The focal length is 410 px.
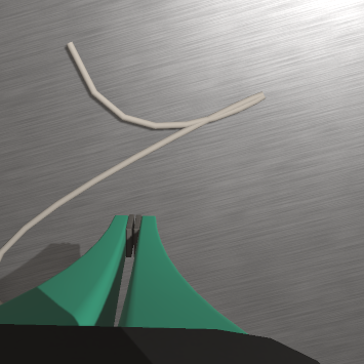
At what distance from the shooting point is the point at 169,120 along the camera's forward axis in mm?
229

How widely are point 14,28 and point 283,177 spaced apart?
16.8cm

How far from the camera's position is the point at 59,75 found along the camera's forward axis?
219 mm

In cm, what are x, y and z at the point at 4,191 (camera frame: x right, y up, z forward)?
(-10.2, -0.5, 23.2)

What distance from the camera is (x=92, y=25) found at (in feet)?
0.701

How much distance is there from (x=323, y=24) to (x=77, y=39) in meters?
0.130

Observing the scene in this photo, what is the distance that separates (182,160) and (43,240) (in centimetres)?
9.5

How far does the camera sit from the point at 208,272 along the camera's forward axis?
25.3 centimetres

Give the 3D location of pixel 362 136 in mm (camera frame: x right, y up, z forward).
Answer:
(101, 25, 239)

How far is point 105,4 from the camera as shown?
0.695 feet

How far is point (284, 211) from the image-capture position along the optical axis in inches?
9.71

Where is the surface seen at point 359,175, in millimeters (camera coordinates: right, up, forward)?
(101, 4, 244)

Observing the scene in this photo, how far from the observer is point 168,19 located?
0.216 metres

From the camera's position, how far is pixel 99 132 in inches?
8.97

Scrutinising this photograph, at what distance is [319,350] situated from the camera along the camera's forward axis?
27.1 centimetres
